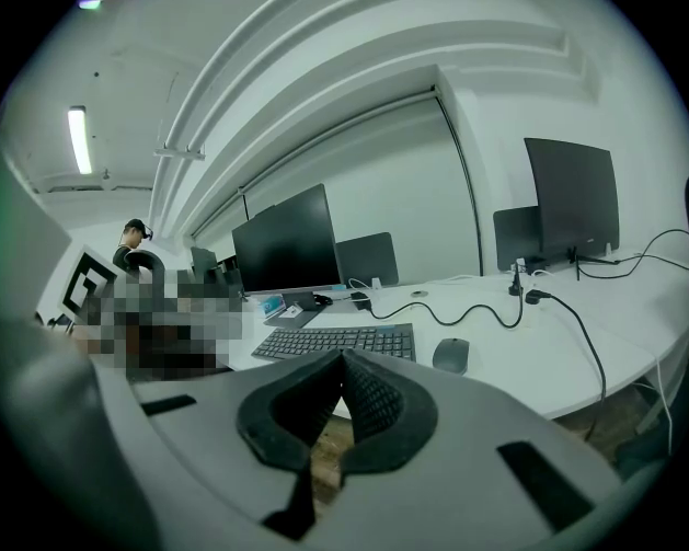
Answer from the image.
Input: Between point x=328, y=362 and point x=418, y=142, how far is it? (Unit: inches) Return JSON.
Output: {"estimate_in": 42.9}
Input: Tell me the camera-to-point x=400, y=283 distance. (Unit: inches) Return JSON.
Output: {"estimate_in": 38.6}
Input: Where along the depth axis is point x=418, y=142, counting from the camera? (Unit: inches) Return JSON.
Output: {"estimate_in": 28.3}
